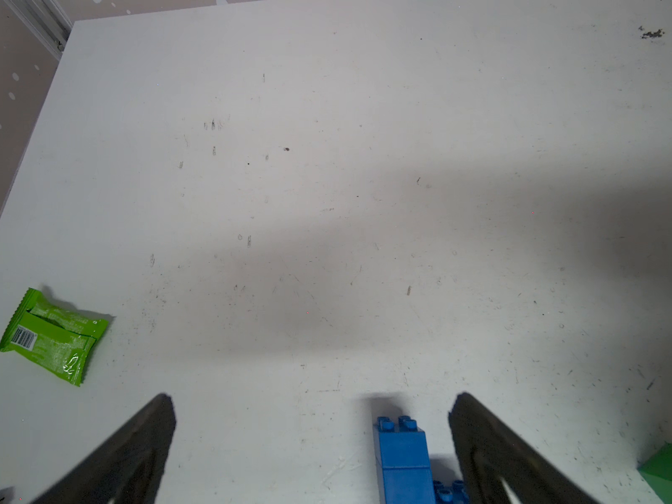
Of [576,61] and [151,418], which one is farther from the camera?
[576,61]

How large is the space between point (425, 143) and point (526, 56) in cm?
18.0

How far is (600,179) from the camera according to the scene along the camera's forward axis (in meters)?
0.306

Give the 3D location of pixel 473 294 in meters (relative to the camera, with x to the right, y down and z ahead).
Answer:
(0.120, 0.035, 0.264)

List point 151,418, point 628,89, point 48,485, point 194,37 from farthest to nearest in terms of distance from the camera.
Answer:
point 194,37, point 628,89, point 48,485, point 151,418

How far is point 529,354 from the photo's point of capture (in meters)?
0.249

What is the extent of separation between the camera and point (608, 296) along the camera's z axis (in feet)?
0.875

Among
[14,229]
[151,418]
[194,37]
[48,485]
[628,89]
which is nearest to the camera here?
[151,418]

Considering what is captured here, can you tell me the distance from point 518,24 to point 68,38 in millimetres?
667

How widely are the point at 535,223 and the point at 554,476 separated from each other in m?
0.272

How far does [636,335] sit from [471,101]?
10.09 inches

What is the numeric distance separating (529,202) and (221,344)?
1.048 ft

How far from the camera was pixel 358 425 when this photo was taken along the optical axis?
227 millimetres

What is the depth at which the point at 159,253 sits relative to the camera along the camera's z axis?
27.0 cm

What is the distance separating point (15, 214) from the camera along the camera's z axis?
0.281 meters

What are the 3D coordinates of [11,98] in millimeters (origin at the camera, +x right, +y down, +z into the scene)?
(-454, -201, 351)

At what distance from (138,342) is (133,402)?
0.150 ft

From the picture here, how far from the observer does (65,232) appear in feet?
0.902

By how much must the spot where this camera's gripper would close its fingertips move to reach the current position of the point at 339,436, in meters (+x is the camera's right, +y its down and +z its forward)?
(0.011, 0.086, 0.128)

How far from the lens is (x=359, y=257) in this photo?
273 mm

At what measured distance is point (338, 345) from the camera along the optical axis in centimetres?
24.6

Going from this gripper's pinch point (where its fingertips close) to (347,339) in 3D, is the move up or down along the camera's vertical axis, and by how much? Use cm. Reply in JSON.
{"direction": "down", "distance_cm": 2.2}

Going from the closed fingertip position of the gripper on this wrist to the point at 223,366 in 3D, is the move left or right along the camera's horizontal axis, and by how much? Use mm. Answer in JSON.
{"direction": "left", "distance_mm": 88}

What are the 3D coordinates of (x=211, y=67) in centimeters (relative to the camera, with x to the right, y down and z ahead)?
(-16.5, -22.8, 35.6)

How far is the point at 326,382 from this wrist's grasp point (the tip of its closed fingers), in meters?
0.150

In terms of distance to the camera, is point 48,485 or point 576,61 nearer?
point 48,485

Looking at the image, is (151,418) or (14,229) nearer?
(151,418)
